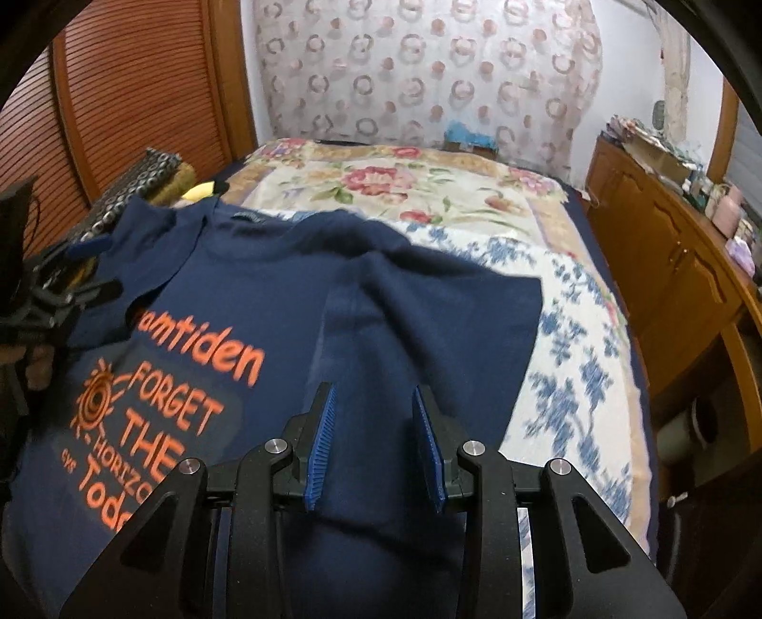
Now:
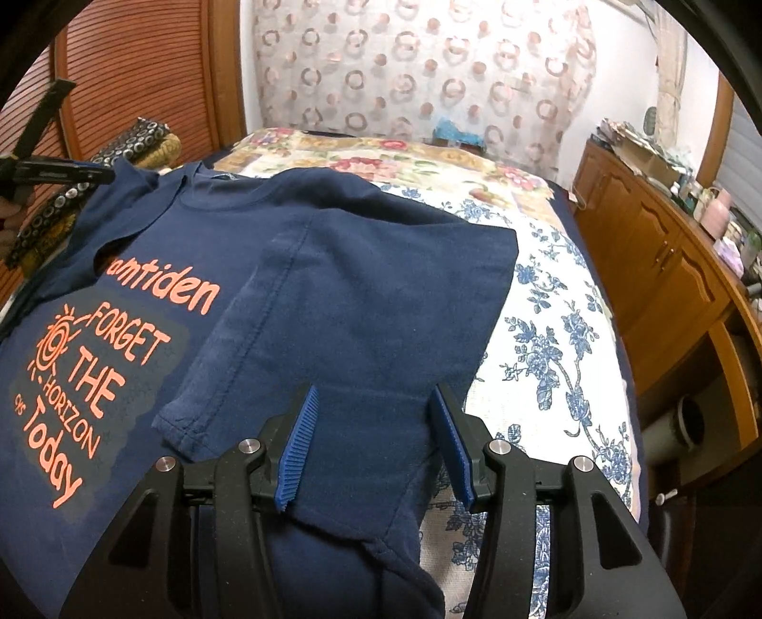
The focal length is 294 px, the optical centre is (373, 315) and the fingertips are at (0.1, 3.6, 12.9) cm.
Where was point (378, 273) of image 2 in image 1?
[415, 337]
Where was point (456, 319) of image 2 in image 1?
[491, 383]
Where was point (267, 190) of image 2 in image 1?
[294, 238]
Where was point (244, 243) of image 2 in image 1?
[278, 300]
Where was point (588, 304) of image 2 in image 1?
[605, 348]
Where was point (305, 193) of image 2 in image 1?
[333, 242]
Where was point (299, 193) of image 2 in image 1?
[326, 243]
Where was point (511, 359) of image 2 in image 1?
[533, 416]
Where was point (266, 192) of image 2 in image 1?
[293, 240]
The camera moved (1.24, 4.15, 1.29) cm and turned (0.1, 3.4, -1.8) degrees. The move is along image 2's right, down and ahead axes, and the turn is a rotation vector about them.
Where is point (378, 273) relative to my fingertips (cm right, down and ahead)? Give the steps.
Same point in image 1: (415, 337)
Lens distortion: small
With the camera's turn undone = (415, 337) rotated by (-0.1, -3.4, 1.8) degrees = (397, 338)
Parallax in y = 338 - 273 = 65 px
Pixels from centre = 338 - 315 = 23 px
Depth = (focal length * move down - pixels from centre * move ahead) / parallax = (294 * 4.15 - 23 * 1.29) / 65 = (1220.1 - 29.67) / 65 = 1190.43 / 65 = 18.3 cm
Right of the camera = (x - centre x) * depth / focal length = (378 - 373) * 18.3 / 294 = 0.3 cm
Down from the camera = (y - centre y) * depth / focal length = (273 - 315) * 18.3 / 294 = -2.6 cm
Offset = (right, down, depth) - fingertips = (0.3, -2.6, 18.3) - (0.1, 3.6, 12.9) = (0.2, -6.2, 5.4) cm
Would the fingertips close on that exact spot? no
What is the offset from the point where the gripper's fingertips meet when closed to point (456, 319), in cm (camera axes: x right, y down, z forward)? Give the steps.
Same point in image 1: (491, 383)
Lens distortion: too large to triangulate
Depth ~ 15.5 cm
Right of the camera = (x - centre x) * depth / focal length = (456 - 373) * 15.5 / 294 = 4.4 cm
Down from the camera = (y - centre y) * depth / focal length = (319 - 315) * 15.5 / 294 = 0.2 cm
Offset = (right, down, depth) - fingertips = (4.4, 0.2, 15.5) - (0.1, 3.6, 12.9) = (4.3, -3.4, 2.6) cm
Would the fingertips close on that exact spot? no
